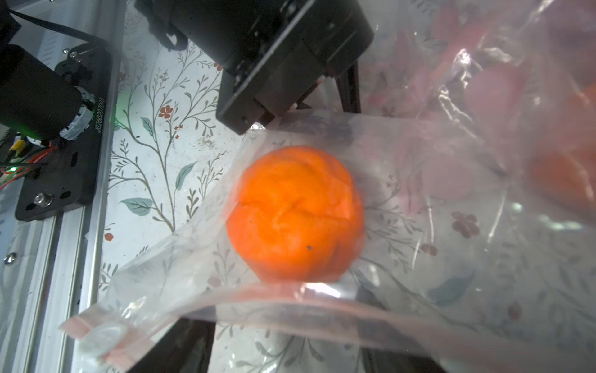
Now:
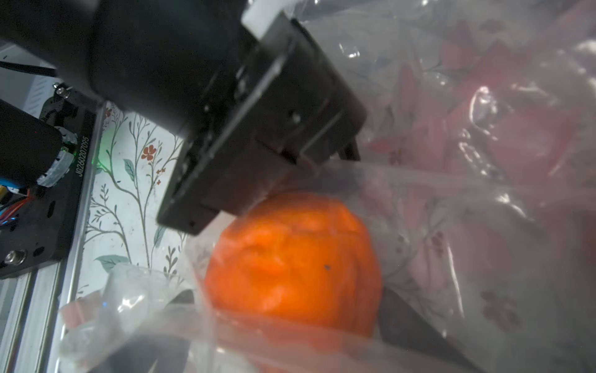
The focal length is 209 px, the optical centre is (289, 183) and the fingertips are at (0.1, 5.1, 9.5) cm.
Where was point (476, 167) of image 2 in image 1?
[451, 116]
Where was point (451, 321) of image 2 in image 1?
[427, 234]
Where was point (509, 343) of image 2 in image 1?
[470, 246]
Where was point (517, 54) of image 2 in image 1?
[487, 21]
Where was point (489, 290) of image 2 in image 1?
[457, 210]
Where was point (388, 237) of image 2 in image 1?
[380, 175]
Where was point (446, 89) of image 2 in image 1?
[432, 57]
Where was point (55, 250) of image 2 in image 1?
[81, 194]
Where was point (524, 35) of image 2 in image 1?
[492, 10]
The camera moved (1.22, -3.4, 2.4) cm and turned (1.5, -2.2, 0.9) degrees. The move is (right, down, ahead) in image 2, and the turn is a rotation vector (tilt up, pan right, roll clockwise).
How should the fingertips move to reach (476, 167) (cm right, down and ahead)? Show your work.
In image 1: (451, 116)
Lens distortion: small, but non-square pixels can throw off triangulation
Estimated depth: about 13.2 cm
Right of the camera = (x - centre x) * depth / focal length = (476 - 289) * 13.2 / 209 = 11.8 cm
Down from the camera = (y - centre y) * depth / focal length = (167 - 183) * 13.2 / 209 = -1.0 cm
Offset = (right, down, depth) - fingertips = (11.8, -1.0, 13.2) - (0.1, 5.1, 9.5) = (11.7, -6.1, 3.7) cm
Would closing now pinch that exact spot? no
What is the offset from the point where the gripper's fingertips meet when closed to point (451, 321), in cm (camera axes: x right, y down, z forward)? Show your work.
In image 1: (427, 234)
Lens distortion: small
Corrected for the turn = (427, 234) rotated by (-1.5, 2.2, -0.9) degrees = (441, 239)
Shift in y = 239 - 321 = -82 px
Pixels from centre = 239 - 183 = 56 px
Depth = (focal length * move down - pixels from centre * move ahead) / shift = (209 * (-3.4) - 56 * 2.4) / (-82) = (-710.6 - 134.4) / (-82) = -845 / (-82) = 10.3 cm
Right of the camera: about 8.0 cm
Down from the camera: about 6.4 cm
Offset = (right, down, depth) - fingertips = (8.0, 6.4, 10.3) - (0.1, 5.1, 9.5) = (7.9, 1.3, 0.8) cm
Would closing now pinch that exact spot? no
